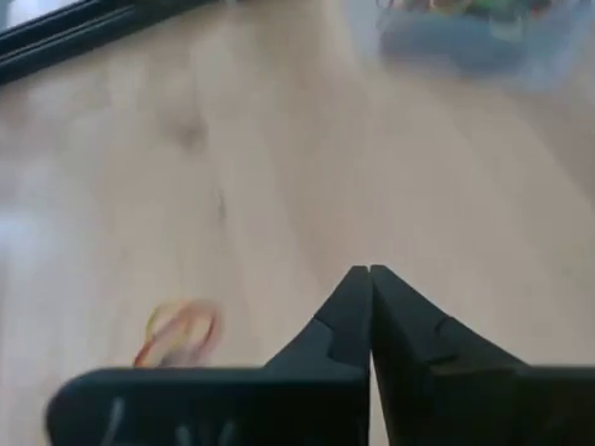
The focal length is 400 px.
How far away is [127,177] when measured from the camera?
0.362 meters

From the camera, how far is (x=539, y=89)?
294 mm

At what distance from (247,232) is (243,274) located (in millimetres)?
33

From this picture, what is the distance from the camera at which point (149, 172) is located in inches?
14.10

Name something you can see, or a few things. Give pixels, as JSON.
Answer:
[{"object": "yellow-and-red band", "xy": [179, 333]}]

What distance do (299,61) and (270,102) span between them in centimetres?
5.4

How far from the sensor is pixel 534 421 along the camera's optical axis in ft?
0.114

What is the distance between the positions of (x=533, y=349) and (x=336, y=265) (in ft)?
0.417

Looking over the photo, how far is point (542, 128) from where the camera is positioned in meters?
0.278

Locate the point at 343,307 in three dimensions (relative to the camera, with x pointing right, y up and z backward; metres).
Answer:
(0.009, -0.016, -0.077)

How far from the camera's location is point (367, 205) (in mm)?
286

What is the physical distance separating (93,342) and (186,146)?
17.2cm

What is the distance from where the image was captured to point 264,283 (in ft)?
0.912

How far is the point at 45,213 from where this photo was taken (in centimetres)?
36.7

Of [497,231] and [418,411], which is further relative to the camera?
[497,231]

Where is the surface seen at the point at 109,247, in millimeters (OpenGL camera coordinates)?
(-147, -19, -329)

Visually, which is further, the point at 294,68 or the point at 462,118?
the point at 294,68

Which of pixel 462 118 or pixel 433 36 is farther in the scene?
pixel 433 36
